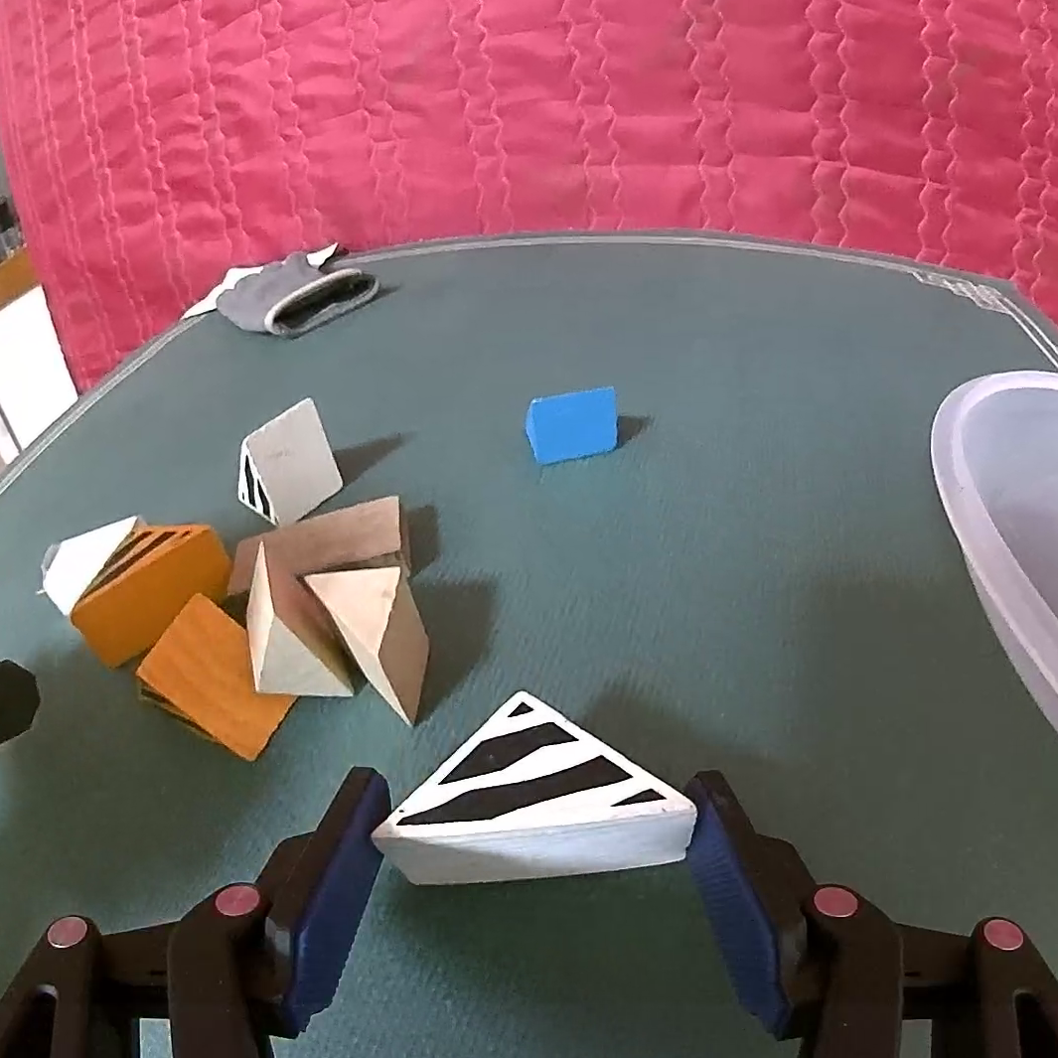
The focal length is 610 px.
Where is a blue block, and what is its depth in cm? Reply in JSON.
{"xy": [571, 424], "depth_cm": 20.6}
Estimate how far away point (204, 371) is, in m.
0.359
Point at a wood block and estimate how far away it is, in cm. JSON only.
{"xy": [196, 676], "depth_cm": 14.5}
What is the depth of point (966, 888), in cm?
10.0
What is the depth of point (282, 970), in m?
0.064
